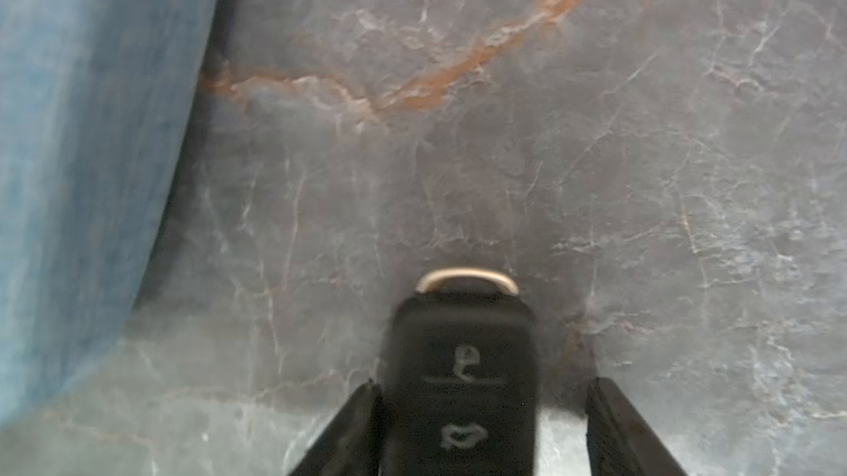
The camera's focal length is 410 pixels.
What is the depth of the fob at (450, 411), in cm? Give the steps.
Real span ≈ 2.9 cm
Opposite edges: (384, 410), (535, 414)
Span in the image = √((535 − 384)² + (414 − 410)²) = 151 px
Depth = focal length × real span / span in the image = 410 × 2.9 / 151 = 7.9 cm
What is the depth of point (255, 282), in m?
0.097
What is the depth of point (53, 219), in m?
0.071
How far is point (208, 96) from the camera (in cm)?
9.6
